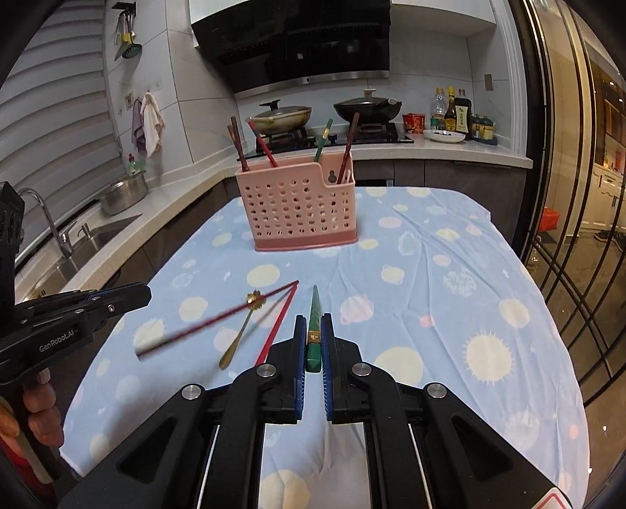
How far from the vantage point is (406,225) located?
0.431 m

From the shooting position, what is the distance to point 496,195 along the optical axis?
2.564ft

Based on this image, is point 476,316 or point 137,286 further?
point 476,316

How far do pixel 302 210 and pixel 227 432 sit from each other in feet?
1.154

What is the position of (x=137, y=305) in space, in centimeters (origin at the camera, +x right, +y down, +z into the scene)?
(-13.1, 3.1, 14.4)

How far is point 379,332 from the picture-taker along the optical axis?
0.842ft

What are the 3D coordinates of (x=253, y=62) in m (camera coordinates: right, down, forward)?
(-0.319, -1.058, 0.920)

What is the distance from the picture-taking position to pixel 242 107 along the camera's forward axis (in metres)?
1.219

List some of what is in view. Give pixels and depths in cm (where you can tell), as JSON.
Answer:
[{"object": "red chopstick", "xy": [219, 317], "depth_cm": 30.6}, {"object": "gold flower-headed spoon", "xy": [229, 354], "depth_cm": 25.6}, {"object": "green chopstick", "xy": [314, 333]}, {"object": "blue dotted cloth", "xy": [430, 293], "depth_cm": 28.8}, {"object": "pink perforated utensil holder", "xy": [299, 207], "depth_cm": 37.7}]

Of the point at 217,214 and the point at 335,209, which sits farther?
the point at 217,214

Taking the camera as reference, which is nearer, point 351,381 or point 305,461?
point 351,381

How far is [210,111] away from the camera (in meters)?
0.967

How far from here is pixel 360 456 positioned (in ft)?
0.499

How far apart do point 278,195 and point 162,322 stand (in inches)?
10.45

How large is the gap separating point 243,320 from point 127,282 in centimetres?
41.1

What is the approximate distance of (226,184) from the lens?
936mm

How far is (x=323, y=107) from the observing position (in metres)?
1.179

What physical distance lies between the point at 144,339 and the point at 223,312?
0.137 metres
